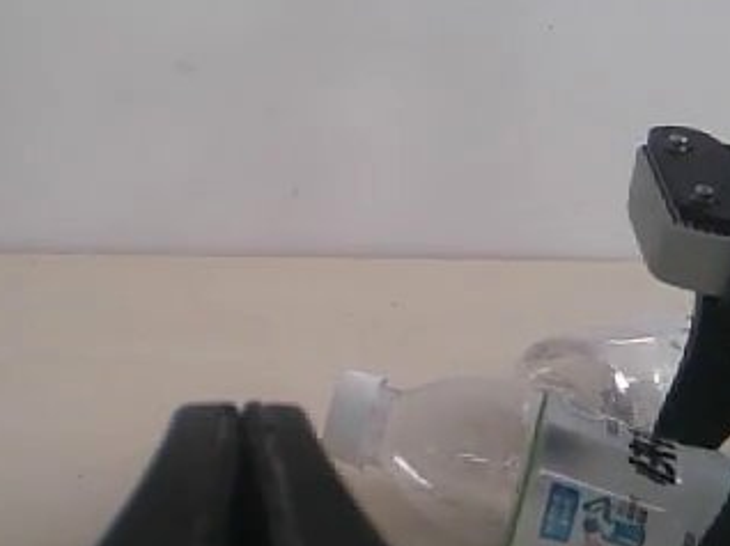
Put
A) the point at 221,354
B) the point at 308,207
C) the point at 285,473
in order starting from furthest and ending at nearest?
the point at 308,207, the point at 221,354, the point at 285,473

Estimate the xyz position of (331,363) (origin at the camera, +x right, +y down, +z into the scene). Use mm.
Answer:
(-18, 49, 619)

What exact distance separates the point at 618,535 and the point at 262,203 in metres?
0.349

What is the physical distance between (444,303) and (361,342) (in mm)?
85

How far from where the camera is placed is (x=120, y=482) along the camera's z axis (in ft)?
1.618

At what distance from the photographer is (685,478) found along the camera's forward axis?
42.0 centimetres

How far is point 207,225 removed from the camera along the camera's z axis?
0.706 m

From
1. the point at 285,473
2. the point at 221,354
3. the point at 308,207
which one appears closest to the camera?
the point at 285,473

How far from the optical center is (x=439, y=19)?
680 millimetres

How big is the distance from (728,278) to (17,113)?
16.22 inches

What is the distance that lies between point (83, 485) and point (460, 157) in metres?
0.352

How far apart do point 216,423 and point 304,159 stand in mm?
599

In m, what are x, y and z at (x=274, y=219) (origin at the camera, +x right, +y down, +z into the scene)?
(-0.058, -0.034, 0.719)

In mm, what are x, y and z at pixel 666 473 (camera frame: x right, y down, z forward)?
(105, 70, 421)

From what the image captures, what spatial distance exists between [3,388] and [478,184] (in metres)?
0.346

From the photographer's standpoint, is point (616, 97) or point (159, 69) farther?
point (616, 97)

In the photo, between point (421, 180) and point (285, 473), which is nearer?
point (285, 473)

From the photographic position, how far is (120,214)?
2.244ft

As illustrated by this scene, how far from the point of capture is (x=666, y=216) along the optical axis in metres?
0.377

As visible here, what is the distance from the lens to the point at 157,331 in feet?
2.024

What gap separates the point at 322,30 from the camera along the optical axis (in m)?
0.660

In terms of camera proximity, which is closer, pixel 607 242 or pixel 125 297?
pixel 125 297

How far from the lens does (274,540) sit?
0.296 feet
